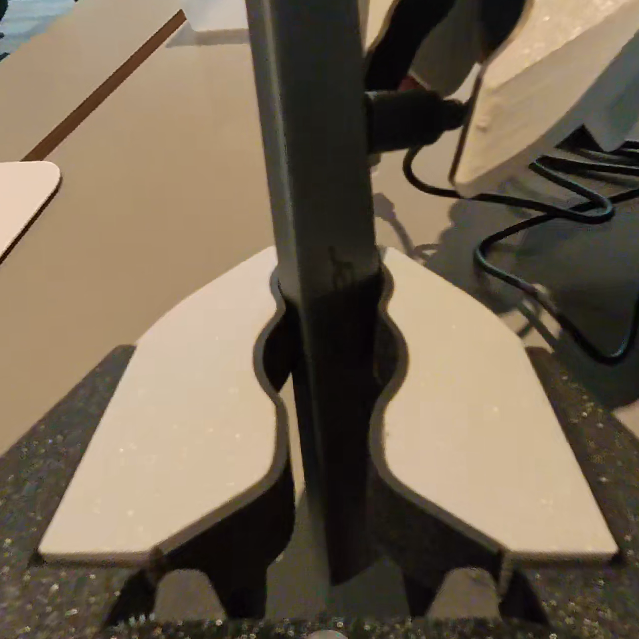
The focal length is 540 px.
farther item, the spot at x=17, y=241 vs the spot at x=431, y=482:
spot at x=17, y=241
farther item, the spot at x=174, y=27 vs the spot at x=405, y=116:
spot at x=174, y=27
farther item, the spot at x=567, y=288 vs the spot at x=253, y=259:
spot at x=567, y=288
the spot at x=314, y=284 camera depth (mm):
102
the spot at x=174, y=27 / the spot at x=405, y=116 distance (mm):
427
